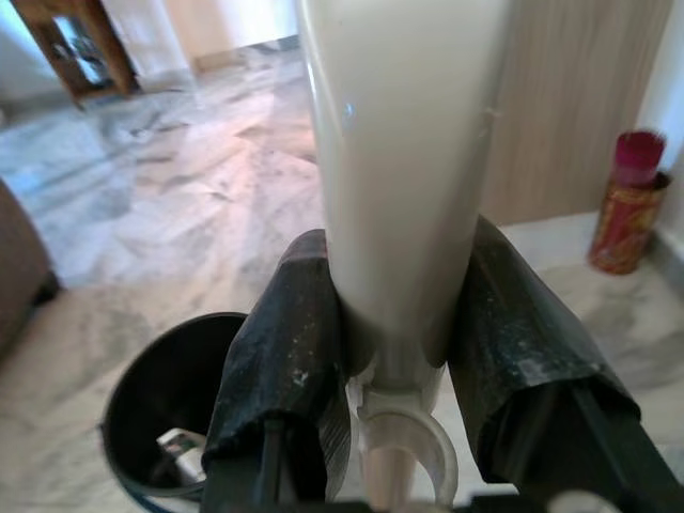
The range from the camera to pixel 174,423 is 721 mm.
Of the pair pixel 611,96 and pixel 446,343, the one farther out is pixel 611,96.
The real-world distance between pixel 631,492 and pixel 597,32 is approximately 962 mm.
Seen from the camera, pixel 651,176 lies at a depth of 810 mm.
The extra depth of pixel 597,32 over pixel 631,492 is 735 mm.
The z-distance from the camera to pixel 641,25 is 810 mm.
